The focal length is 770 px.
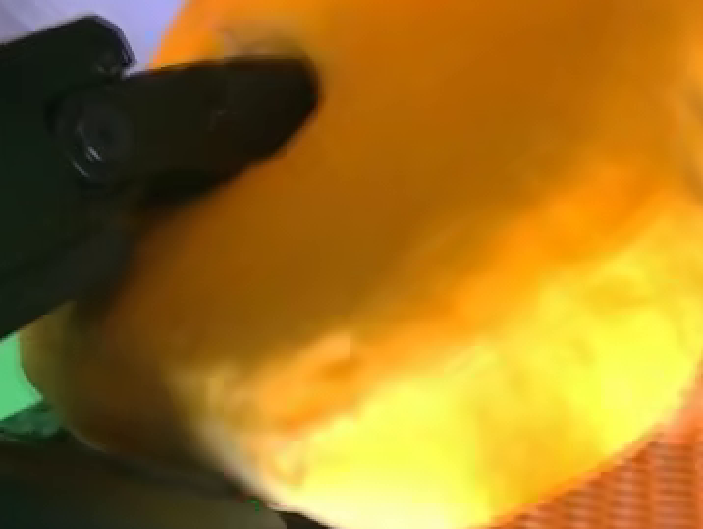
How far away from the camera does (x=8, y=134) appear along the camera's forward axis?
0.07m

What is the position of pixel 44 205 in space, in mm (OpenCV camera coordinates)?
(-31, -6, 75)

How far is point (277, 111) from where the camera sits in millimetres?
93

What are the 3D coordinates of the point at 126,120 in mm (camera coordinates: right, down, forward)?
(-23, -15, 79)

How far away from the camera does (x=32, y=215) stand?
0.242ft

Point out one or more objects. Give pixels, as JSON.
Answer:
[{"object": "roll", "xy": [444, 207]}]

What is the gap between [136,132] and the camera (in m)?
0.08

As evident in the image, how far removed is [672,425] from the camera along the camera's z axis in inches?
13.77

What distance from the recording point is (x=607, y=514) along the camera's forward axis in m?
0.34

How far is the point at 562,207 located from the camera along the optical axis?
7.9 centimetres

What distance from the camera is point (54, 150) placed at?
7.5cm
